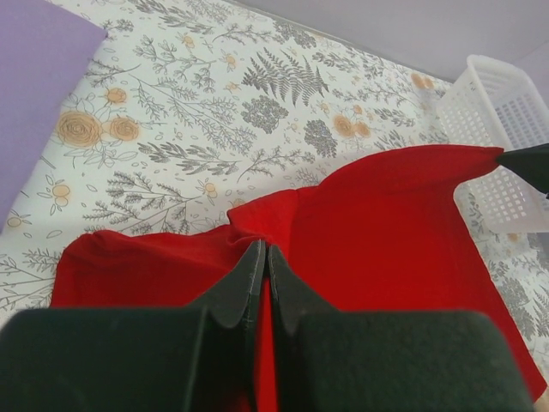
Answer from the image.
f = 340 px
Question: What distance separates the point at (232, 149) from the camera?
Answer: 39.5cm

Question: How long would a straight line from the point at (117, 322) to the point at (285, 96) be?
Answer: 47.3cm

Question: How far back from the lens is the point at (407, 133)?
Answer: 59.6cm

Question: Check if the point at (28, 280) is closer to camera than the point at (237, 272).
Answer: no

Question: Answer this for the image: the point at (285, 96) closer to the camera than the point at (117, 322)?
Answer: no

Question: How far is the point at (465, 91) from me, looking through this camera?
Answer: 59.3cm

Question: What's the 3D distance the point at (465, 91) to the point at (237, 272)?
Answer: 65.0cm

